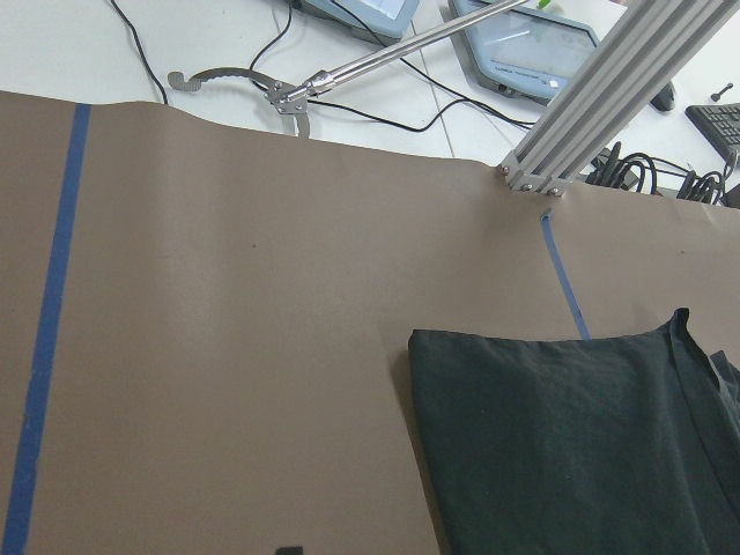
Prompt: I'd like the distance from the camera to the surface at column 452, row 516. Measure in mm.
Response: Around 330 millimetres

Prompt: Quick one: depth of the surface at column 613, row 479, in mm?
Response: Around 389 millimetres

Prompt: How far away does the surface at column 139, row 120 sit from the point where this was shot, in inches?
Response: Around 16.0 inches

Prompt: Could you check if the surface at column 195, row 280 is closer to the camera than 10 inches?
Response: No

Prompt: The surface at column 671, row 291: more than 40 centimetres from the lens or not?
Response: Yes

